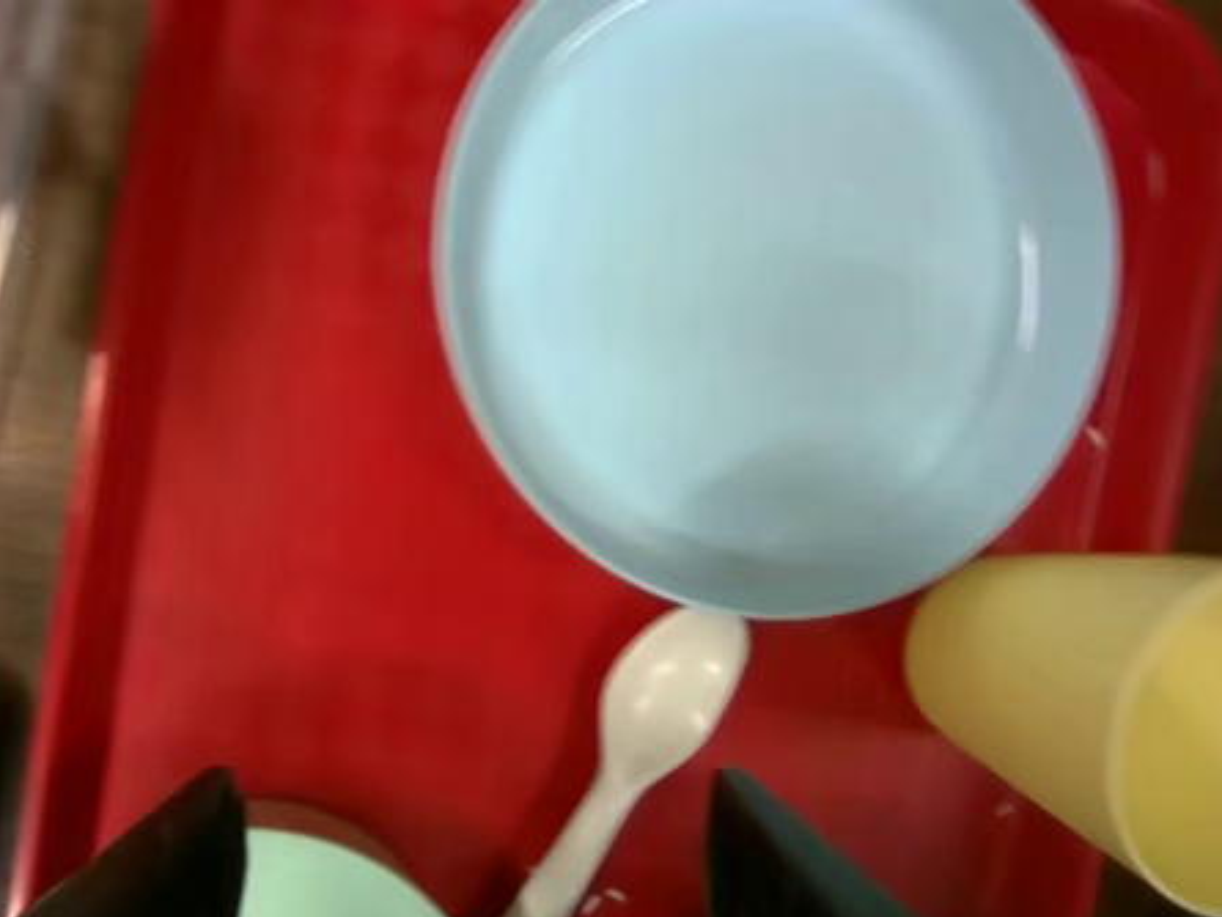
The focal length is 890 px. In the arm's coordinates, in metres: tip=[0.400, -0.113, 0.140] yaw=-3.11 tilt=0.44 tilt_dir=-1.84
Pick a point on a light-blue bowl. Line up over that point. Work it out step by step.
Light-blue bowl: at (775, 207)
Spot straight below the gripper: (402, 599)
Error right in the image ~ 0.101 m
Error up in the image ~ 0.108 m
Image right, in the arm's axes = (cos(yaw), sin(yaw)) = (cos(-3.11), sin(-3.11)) = (-1.000, -0.032)
Image up, in the arm's axes = (-sin(yaw), cos(yaw)) = (0.032, -1.000)
Move = error right * image right + error up * image up = 0.101 * (-1.000, -0.032) + 0.108 * (0.032, -1.000) = (-0.098, -0.111) m
Target = tip + move = (0.400, -0.113) + (-0.098, -0.111) = (0.302, -0.224) m
Distance to move = sqrt((-0.098)**2 + (-0.111)**2) = 0.148 m
Lined up before moving (within 0.02 m)? 0.148 >= 0.02, so no
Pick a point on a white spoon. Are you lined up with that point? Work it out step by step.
White spoon: at (679, 668)
Spot straight below the gripper: (402, 599)
Error right in the image ~ 0.074 m
Error up in the image ~ -0.018 m
Image right, in the arm's axes = (cos(yaw), sin(yaw)) = (cos(-3.11), sin(-3.11)) = (-1.000, -0.032)
Image up, in the arm's axes = (-sin(yaw), cos(yaw)) = (0.032, -1.000)
Move = error right * image right + error up * image up = 0.074 * (-1.000, -0.032) + (-0.018) * (0.032, -1.000) = (-0.075, 0.016) m
Target = tip + move = (0.400, -0.113) + (-0.075, 0.016) = (0.325, -0.097) m
Distance to move = sqrt((-0.075)**2 + 0.016**2) = 0.077 m
Lined up (within 0.02 m)? 0.077 >= 0.02, so no
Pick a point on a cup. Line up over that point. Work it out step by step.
Cup: at (1204, 750)
Spot straight below the gripper: (402, 599)
Error right in the image ~ 0.198 m
Error up in the image ~ -0.034 m
Image right, in the arm's axes = (cos(yaw), sin(yaw)) = (cos(-3.11), sin(-3.11)) = (-1.000, -0.032)
Image up, in the arm's axes = (-sin(yaw), cos(yaw)) = (0.032, -1.000)
Move = error right * image right + error up * image up = 0.198 * (-1.000, -0.032) + (-0.034) * (0.032, -1.000) = (-0.199, 0.028) m
Target = tip + move = (0.400, -0.113) + (-0.199, 0.028) = (0.201, -0.085) m
Distance to move = sqrt((-0.199)**2 + 0.028**2) = 0.201 m
Lined up before moving (within 0.02 m)? 0.201 >= 0.02, so no
